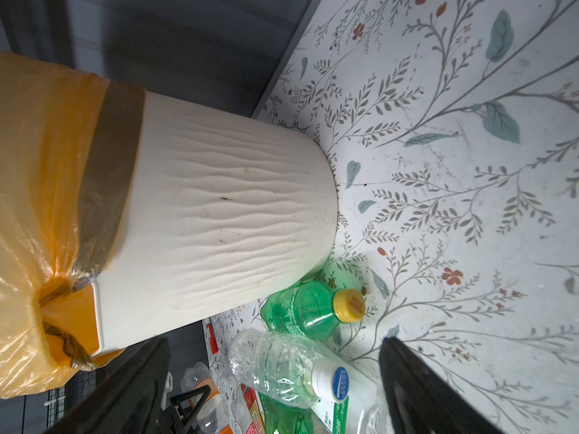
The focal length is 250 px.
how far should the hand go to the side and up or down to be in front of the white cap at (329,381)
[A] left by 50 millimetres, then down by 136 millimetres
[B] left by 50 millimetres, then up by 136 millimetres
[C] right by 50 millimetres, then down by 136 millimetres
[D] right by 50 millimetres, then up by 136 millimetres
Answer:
C
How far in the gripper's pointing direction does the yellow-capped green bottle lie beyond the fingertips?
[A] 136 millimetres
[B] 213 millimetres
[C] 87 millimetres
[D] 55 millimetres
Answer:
A
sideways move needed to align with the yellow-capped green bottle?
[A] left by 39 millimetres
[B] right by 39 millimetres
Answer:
B
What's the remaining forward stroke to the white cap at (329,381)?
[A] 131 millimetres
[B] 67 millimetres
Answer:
B
